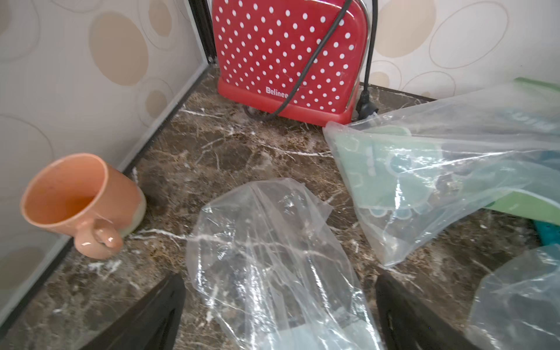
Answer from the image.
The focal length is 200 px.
To line the gripper up with the red toaster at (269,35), it should move 1.2 cm left and 13.0 cm up.
Centering the tool tip on the peach mug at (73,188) calls for a sideways translation of 27.6 cm left.
The axial distance from the jaws to the red toaster is 28.4 cm.
The peach mug lies ahead of the gripper tips, along the gripper axis, by 16.5 cm.
